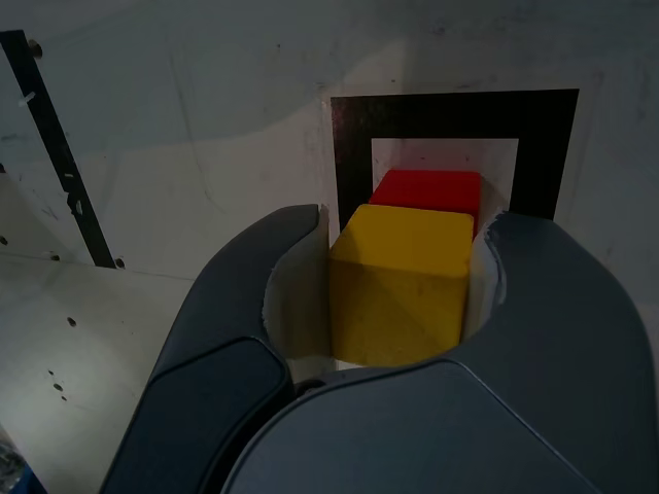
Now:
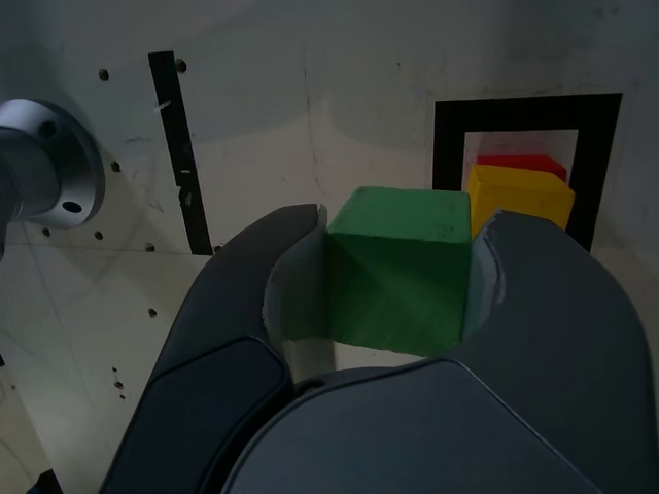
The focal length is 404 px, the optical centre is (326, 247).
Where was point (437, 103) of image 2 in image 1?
[332, 99]
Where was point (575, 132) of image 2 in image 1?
[514, 142]
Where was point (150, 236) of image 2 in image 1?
[52, 244]
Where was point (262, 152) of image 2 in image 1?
[142, 157]
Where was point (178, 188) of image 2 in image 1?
[66, 194]
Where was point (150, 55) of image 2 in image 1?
out of view
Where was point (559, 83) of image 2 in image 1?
[491, 74]
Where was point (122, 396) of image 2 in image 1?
[63, 398]
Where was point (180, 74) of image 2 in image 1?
[38, 60]
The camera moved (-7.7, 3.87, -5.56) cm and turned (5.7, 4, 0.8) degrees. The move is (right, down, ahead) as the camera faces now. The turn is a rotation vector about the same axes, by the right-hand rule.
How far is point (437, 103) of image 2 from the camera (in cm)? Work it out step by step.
Same point in image 1: (332, 99)
Lens distortion: small
With the camera's turn undone = (332, 99) rotated by (-5.7, -4, -0.8) degrees = (302, 143)
Disparity in x = 302 - 437 = -135 px
Pixels from centre = 302 - 326 = -24 px
Depth = (focal length × move right - pixels from centre × move ahead) / disparity = (404 × (-7.7) - (-24) × (-5.56)) / (-135) = (-3110.8 - 133.44) / (-135) = -3244.24 / (-135) = 24.0 cm
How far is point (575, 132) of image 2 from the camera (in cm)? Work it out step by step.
Same point in image 1: (514, 142)
Lens distortion: small
With the camera's turn undone = (514, 142) rotated by (-5.7, -4, -0.8) degrees = (476, 184)
Disparity in x = 476 - 575 = -99 px
Pixels from centre = 476 - 326 = 150 px
Depth = (focal length × move right - pixels from centre × move ahead) / disparity = (404 × (-7.7) - 150 × (-5.56)) / (-99) = (-3110.8 - (-834)) / (-99) = -2276.8 / (-99) = 23.0 cm
